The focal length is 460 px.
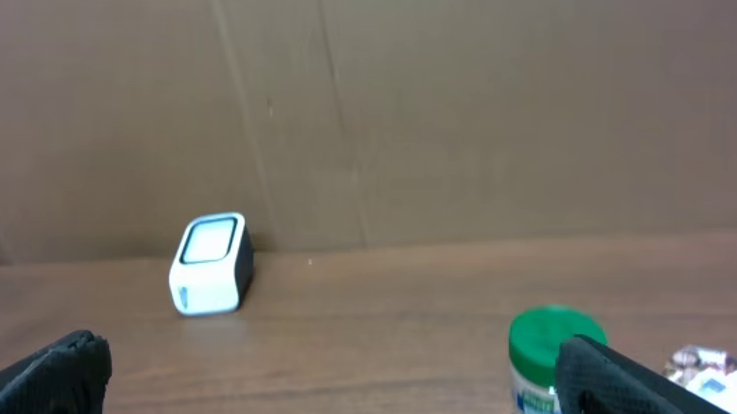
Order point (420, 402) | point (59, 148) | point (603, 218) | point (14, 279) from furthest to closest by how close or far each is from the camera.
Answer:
point (14, 279) > point (59, 148) > point (603, 218) > point (420, 402)

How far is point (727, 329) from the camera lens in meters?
0.43

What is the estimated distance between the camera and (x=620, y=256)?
553mm

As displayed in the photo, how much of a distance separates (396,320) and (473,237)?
0.20 m

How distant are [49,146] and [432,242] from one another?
66.1 centimetres

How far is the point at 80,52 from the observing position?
0.65m

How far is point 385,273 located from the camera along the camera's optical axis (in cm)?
60.5

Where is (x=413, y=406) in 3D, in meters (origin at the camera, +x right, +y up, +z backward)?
(0.038, -0.172, -0.400)

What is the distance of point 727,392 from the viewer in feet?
1.08

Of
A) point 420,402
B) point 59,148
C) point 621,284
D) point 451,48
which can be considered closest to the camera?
point 420,402

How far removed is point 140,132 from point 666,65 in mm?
708

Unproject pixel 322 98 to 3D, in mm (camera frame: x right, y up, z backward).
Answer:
(-62, 146, -601)

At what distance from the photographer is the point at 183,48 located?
1.998 ft

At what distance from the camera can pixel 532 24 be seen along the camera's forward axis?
517 mm

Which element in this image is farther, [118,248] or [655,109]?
[118,248]

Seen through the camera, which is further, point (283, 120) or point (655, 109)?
point (283, 120)

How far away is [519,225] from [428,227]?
121 millimetres

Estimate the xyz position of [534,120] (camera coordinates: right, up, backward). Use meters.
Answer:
(0.203, 0.106, -0.563)

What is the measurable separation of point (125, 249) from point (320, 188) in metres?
0.41

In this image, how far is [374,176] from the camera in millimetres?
636

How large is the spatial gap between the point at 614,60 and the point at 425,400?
1.377ft

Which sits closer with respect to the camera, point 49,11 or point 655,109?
point 655,109

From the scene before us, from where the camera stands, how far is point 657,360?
0.41m
